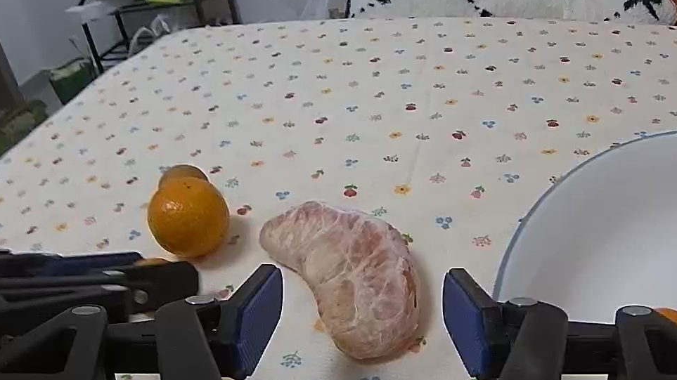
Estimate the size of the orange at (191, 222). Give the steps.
Actual size ≈ 3.9 cm
Edges: (170, 180), (207, 254)
Size in the image = √((207 - 170)² + (254 - 180)²) = 83 px
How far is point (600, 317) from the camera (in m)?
0.170
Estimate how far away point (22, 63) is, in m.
2.346
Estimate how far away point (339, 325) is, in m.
0.188
